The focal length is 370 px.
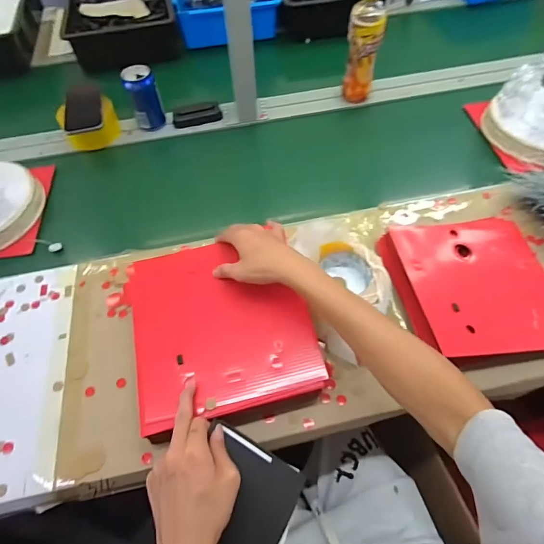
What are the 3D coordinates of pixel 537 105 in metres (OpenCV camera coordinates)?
(0.499, -0.312, 0.703)

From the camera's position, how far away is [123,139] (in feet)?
2.679

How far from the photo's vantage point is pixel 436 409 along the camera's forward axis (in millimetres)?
362

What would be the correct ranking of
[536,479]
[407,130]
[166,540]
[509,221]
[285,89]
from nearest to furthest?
[536,479]
[166,540]
[509,221]
[407,130]
[285,89]

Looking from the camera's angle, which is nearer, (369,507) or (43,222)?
(369,507)

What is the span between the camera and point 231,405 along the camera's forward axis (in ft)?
1.459

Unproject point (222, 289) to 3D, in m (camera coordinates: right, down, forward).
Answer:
(-0.069, 0.024, 0.517)

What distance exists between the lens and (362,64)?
0.779 metres

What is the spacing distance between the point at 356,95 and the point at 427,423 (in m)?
0.711

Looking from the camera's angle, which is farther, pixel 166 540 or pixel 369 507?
pixel 369 507

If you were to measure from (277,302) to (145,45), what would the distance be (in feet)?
2.812

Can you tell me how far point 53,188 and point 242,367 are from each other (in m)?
0.562

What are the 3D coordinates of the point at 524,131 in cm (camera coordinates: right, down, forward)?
(49.1, -27.3, 72.9)

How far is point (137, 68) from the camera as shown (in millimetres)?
745

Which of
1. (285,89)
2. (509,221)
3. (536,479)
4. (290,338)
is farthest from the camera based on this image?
(285,89)

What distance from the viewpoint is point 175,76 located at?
3.488 ft

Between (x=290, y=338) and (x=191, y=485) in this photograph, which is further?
(x=290, y=338)

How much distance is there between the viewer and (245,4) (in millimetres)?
643

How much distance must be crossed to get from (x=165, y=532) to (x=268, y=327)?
239 mm

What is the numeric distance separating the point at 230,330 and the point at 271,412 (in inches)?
4.65

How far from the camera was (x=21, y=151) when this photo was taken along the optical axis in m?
0.793

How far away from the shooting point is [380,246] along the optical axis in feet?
1.982

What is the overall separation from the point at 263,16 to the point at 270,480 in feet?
3.508
